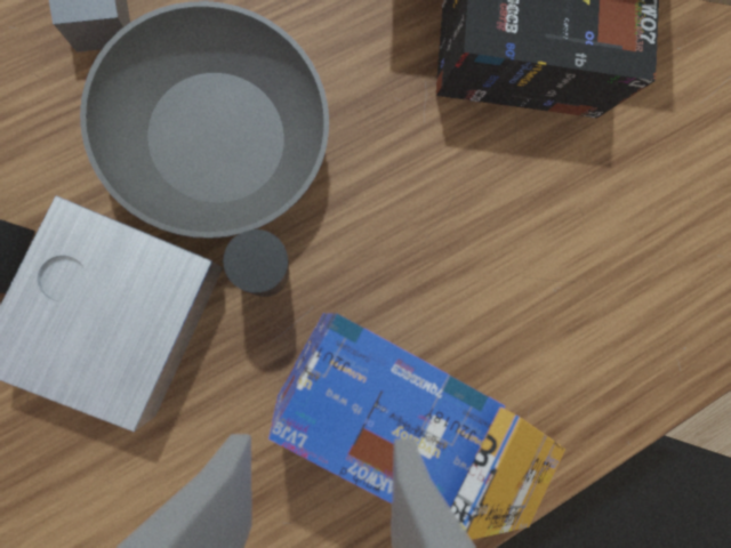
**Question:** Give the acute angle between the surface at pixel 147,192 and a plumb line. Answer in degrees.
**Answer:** roughly 42°

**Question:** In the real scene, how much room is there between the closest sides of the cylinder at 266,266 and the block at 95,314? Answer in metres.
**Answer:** roughly 0.009 m

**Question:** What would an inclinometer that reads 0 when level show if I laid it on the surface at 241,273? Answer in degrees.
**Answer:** roughly 0°

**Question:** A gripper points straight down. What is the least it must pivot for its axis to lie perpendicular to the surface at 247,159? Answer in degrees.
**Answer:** roughly 0°

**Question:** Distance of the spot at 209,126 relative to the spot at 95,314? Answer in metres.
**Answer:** roughly 0.110 m

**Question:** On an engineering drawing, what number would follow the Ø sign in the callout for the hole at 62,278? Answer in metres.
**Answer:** roughly 0.020 m

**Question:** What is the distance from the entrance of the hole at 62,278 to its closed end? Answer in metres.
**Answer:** roughly 0.003 m

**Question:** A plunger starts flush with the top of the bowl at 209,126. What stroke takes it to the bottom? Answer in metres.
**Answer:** roughly 0.028 m

